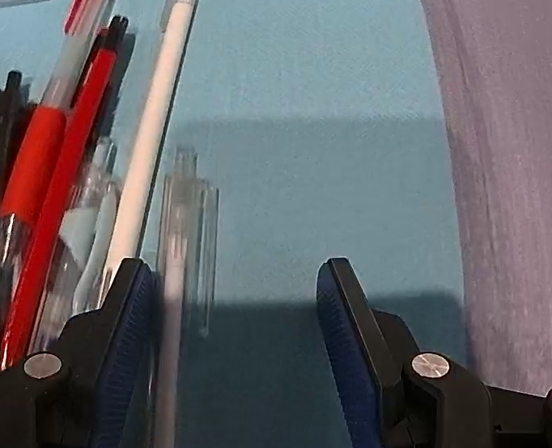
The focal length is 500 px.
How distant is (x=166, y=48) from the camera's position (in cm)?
15.4

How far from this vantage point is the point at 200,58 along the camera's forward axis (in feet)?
0.519

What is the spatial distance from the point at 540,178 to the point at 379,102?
5.9 centimetres

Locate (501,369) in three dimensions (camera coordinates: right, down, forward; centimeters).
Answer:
(6.1, 4.1, 12.2)

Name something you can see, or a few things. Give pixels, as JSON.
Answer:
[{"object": "clear gel pen", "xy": [178, 286]}]

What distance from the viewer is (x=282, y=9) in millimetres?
167

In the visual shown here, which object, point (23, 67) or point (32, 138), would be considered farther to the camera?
point (23, 67)

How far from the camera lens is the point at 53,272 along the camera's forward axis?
0.123 metres

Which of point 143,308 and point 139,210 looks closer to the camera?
point 143,308

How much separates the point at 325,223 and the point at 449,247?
3.6 cm

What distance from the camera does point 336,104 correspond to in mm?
152

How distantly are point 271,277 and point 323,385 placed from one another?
3.2 centimetres

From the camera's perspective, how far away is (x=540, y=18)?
6.68 inches

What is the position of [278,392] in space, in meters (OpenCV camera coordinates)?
(0.001, 0.043, 0.121)

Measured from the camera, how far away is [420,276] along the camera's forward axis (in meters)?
0.132

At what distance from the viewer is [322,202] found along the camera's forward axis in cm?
14.0

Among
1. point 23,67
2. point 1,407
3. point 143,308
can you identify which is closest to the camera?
point 1,407

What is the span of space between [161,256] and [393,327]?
6.5 cm
